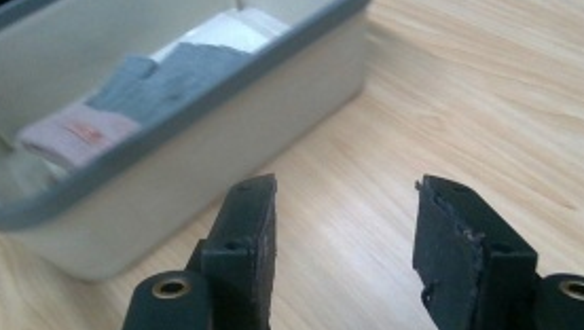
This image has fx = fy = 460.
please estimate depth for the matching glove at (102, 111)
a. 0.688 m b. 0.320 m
b
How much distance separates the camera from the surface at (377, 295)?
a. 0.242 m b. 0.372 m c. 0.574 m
a
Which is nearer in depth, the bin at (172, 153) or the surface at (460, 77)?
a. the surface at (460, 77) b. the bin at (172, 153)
b
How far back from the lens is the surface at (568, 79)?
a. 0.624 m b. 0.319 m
b
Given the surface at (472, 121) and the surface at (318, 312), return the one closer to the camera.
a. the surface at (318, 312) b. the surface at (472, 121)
a
